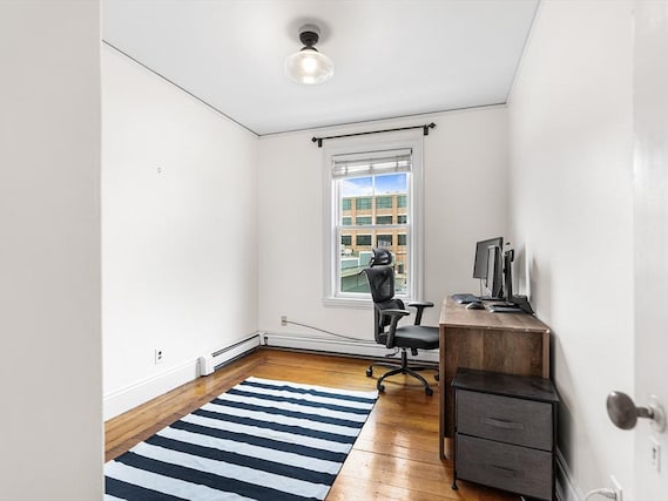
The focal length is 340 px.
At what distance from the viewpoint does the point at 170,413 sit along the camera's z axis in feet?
8.37

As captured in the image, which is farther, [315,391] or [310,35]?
[315,391]

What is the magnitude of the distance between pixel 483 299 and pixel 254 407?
199 cm

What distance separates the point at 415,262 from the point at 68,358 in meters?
3.44

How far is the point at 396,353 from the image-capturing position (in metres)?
3.72

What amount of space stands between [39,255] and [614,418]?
3.22ft

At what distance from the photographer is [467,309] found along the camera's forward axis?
239 centimetres

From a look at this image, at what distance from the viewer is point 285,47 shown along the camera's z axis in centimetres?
246

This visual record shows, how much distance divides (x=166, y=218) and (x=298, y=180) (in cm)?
170

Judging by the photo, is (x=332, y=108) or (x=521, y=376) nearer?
(x=521, y=376)

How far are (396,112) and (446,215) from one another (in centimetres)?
123

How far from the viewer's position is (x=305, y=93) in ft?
10.4

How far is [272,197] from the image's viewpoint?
168 inches

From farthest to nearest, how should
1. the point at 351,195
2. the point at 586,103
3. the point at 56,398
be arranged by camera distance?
1. the point at 351,195
2. the point at 586,103
3. the point at 56,398

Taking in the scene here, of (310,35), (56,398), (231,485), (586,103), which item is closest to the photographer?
(56,398)

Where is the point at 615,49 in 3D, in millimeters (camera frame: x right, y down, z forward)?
(909, -648, 1087)

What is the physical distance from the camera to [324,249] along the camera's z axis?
407 centimetres

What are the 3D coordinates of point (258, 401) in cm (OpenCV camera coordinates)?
(-61, 123, 273)

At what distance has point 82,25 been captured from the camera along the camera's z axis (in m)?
0.59

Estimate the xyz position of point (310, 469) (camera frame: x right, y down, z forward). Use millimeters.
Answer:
(-131, 1226, 1885)

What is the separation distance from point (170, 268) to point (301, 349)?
187 centimetres

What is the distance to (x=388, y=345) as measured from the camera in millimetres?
2948

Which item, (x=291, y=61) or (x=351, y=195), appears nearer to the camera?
(x=291, y=61)
